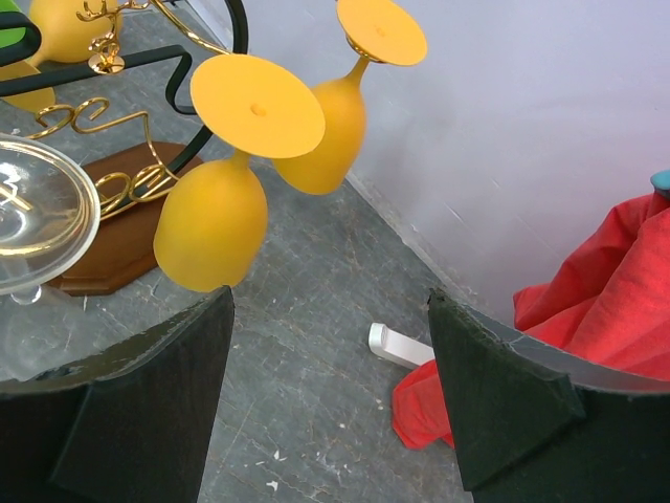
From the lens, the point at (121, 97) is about 0.52 m away.
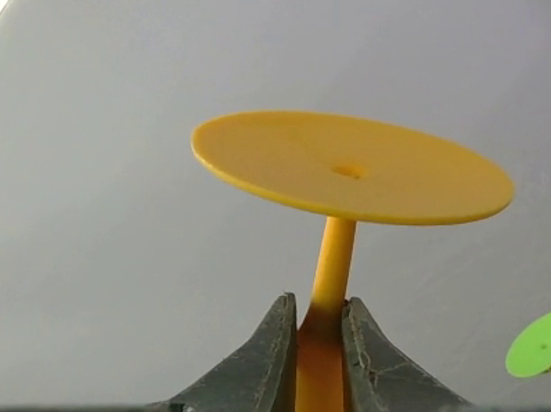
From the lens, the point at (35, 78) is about 0.70 m away.
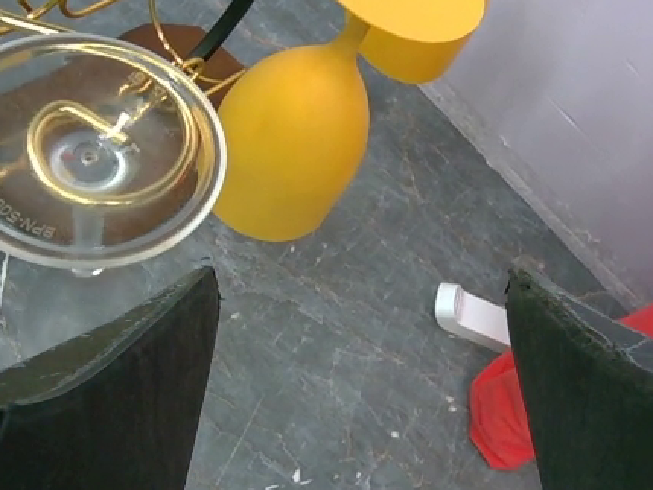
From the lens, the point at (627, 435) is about 0.08 m away.
